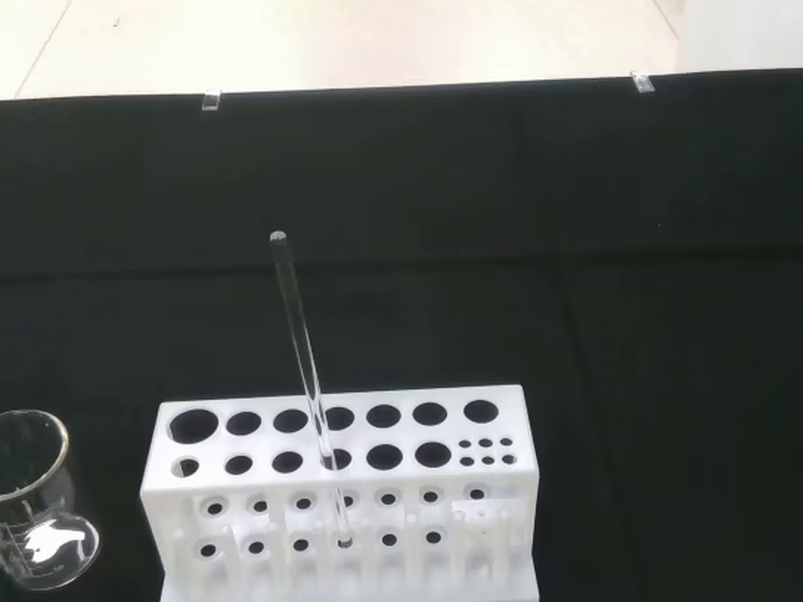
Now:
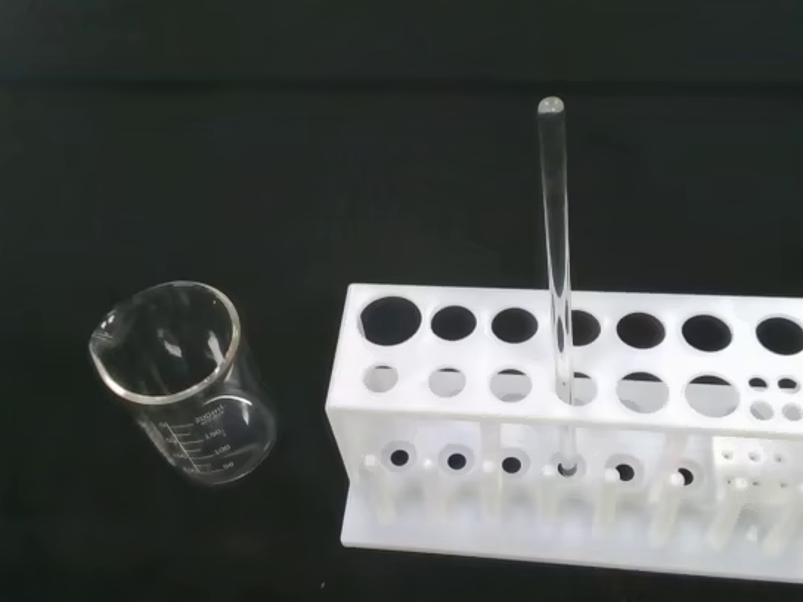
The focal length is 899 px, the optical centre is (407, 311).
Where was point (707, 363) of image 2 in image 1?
[430, 434]
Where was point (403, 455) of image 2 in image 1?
[211, 548]
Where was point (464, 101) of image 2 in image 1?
[260, 279]
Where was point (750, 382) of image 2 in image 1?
[460, 443]
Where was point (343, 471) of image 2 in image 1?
[159, 566]
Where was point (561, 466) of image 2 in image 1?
[340, 541]
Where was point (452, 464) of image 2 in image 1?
[252, 550]
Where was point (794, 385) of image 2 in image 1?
[489, 442]
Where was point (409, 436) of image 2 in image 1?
[216, 531]
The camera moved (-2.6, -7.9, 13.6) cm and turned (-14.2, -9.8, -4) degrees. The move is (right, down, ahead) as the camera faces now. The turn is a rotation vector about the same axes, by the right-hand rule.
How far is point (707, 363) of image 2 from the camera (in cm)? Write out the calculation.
Same point in image 1: (430, 434)
Lens distortion: small
Corrected for the turn = (430, 434) rotated by (14.2, 9.8, 4) degrees = (585, 217)
Disparity in y = 217 − 363 = -146 px
Pixels from centre = 217 − 311 = -94 px
Depth = (focal length × move down − pixels from centre × move ahead) / disparity = (899 × (-7.9) − (-94) × 13.6) / (-146) = (-7102.1 − (-1278.4)) / (-146) = -5823.7 / (-146) = 39.9 cm
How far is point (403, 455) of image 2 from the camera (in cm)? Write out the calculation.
Same point in image 1: (211, 548)
Lens distortion: small
Corrected for the turn = (211, 548) rotated by (14.2, 9.8, 4) degrees = (364, 309)
Disparity in y = 309 − 455 = -146 px
Pixels from centre = 309 − 311 = -2 px
Depth = (focal length × move down − pixels from centre × move ahead) / disparity = (899 × (-7.9) − (-2) × 13.6) / (-146) = (-7102.1 − (-27.2)) / (-146) = -7074.9 / (-146) = 48.5 cm
